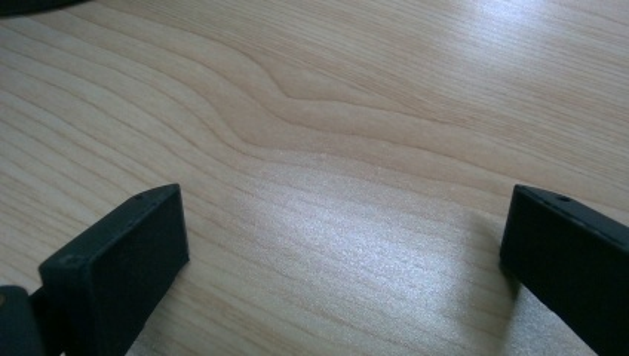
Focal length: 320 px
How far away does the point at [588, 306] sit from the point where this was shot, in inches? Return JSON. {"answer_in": 2.5}
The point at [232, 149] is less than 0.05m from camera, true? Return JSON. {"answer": false}
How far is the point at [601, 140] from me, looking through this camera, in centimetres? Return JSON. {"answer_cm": 11.4}
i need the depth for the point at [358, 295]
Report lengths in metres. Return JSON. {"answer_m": 0.091}
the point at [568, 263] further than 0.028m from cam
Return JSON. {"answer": true}
